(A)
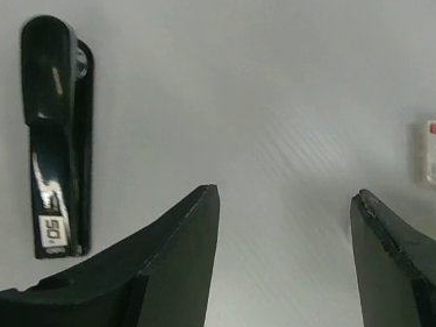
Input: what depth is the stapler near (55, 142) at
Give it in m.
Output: 0.278 meters.
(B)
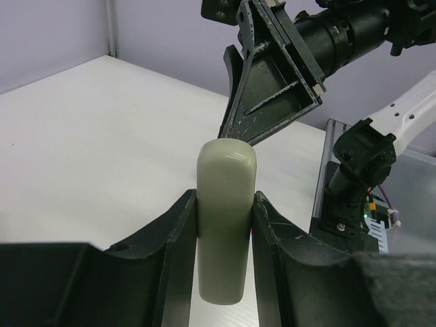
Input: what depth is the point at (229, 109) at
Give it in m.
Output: 0.261 meters.
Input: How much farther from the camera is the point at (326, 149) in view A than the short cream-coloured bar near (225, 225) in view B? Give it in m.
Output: 0.221 meters.
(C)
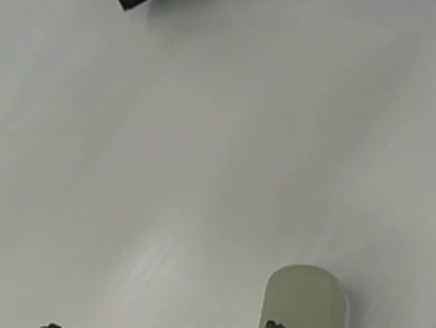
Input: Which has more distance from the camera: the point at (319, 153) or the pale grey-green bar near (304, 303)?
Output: The point at (319, 153).
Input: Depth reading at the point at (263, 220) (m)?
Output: 0.295 meters.
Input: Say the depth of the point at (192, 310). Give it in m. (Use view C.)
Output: 0.291 meters.
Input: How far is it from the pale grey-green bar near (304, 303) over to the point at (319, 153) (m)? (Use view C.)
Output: 0.080 meters.
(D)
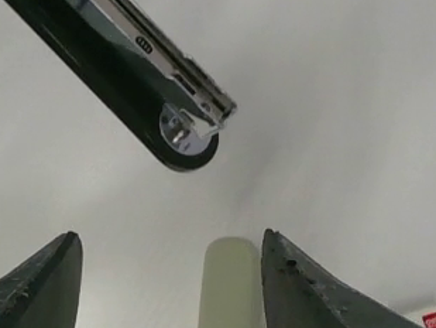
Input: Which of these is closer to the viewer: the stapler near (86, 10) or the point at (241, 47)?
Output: The stapler near (86, 10).
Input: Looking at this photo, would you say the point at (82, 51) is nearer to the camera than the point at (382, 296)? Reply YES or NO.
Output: YES.
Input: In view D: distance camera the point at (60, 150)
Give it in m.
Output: 0.366 meters.
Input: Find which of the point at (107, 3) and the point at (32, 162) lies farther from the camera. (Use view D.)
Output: The point at (32, 162).
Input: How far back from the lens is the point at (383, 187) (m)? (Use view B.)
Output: 0.562 meters.
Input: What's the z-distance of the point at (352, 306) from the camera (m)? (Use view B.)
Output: 0.037 meters.
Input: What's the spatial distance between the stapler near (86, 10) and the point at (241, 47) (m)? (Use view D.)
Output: 0.157 meters.
